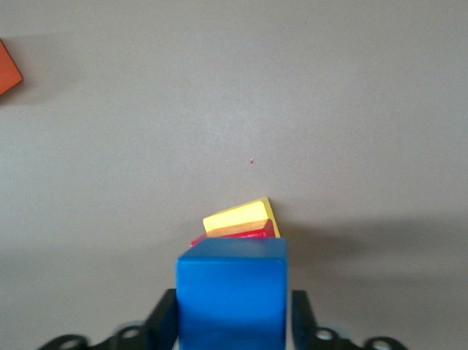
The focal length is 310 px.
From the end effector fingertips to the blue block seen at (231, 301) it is 1 in.
